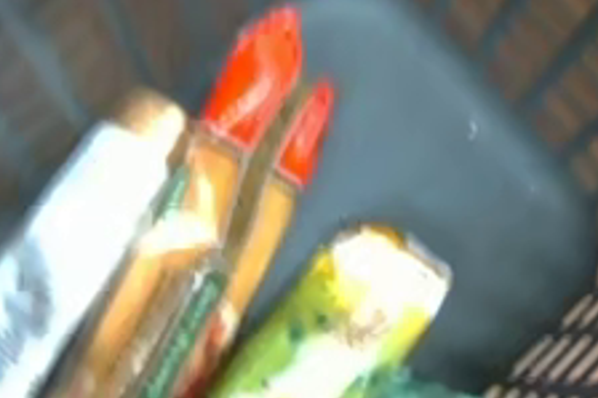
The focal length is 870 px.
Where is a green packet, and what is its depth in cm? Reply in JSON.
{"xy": [316, 361], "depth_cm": 40.7}
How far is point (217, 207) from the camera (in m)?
0.401
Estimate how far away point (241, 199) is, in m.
0.404
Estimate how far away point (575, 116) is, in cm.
42.9
